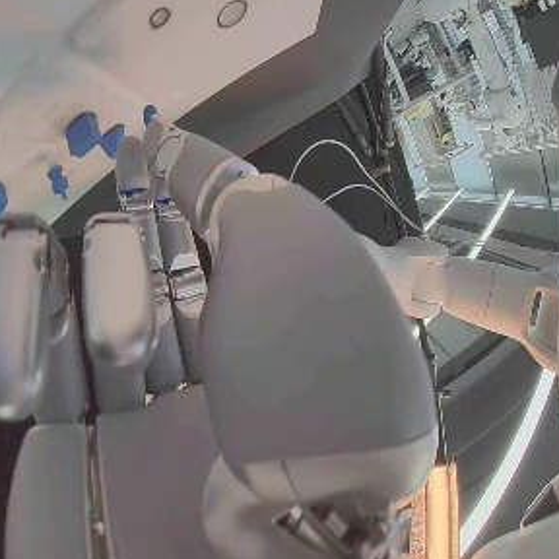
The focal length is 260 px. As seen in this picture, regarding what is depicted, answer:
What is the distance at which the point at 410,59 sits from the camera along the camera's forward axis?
2690 mm

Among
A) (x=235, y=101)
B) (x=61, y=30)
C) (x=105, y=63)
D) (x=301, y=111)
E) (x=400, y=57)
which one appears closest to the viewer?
(x=61, y=30)

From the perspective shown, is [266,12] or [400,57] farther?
[400,57]

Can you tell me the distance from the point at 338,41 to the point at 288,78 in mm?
77

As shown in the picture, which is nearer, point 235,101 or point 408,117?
point 235,101

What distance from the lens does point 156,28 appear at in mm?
105

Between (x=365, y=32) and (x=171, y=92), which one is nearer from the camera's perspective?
(x=171, y=92)

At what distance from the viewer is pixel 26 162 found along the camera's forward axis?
0.12 meters

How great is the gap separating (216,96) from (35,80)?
185 mm

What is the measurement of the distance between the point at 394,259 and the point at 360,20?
0.29 m

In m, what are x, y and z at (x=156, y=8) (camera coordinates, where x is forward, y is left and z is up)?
(0.092, 0.059, 0.110)

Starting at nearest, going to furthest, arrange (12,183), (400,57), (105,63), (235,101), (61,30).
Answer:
1. (61,30)
2. (105,63)
3. (12,183)
4. (235,101)
5. (400,57)

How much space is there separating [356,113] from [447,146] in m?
2.98

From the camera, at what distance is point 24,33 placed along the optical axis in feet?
0.18

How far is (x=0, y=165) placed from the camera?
107 millimetres

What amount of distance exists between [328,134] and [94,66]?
61.5 cm

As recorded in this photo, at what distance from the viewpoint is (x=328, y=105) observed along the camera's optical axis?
0.61 m

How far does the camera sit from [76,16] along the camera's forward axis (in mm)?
67

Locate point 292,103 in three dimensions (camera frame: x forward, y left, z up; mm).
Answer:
(419, -29, 244)

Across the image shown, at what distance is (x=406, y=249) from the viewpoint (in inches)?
17.01

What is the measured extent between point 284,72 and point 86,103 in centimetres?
23.4

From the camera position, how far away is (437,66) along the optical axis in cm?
255.2

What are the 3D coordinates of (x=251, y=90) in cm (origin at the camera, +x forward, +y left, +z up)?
(27.5, 2.9, 17.9)
